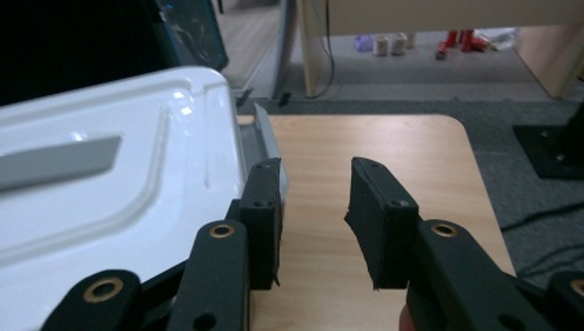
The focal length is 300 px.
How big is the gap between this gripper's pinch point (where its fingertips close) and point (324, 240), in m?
0.148

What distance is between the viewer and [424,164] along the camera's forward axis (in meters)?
0.294

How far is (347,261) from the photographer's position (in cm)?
23.2

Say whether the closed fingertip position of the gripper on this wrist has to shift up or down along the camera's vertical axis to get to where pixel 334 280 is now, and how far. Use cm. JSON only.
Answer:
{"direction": "down", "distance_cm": 7.9}

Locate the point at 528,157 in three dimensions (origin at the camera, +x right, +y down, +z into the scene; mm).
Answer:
(913, -28, 1144)

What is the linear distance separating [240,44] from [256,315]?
2441 mm

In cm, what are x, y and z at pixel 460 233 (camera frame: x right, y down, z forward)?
(4.0, 1.6, 7.0)

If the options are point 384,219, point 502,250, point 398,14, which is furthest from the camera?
point 398,14

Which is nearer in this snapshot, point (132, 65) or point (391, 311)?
point (391, 311)

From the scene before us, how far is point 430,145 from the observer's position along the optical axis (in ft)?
1.025

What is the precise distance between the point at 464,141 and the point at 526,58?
1.802 m

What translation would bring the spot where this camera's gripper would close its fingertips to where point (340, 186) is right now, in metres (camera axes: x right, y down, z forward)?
(0.039, 0.014, 0.176)

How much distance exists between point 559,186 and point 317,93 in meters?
1.133

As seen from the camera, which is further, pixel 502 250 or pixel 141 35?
pixel 141 35

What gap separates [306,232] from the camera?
25.6 centimetres

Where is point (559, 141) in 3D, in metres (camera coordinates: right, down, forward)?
(1.041, -0.092, 1.151)

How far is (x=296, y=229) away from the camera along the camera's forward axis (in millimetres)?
259

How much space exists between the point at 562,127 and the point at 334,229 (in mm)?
1470

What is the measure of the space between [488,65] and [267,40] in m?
1.526

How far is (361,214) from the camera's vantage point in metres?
0.091

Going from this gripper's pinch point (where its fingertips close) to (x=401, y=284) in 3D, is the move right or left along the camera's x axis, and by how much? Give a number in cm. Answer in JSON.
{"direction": "right", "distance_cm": 2.1}

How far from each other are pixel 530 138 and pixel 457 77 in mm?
556

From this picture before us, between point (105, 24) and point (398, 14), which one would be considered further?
point (398, 14)

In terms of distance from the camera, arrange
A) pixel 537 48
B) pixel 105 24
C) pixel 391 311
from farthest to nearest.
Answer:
pixel 537 48 > pixel 105 24 > pixel 391 311

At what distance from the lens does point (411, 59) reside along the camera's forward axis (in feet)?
6.003

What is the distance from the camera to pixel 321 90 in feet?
5.611

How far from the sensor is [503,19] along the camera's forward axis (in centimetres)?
124.8
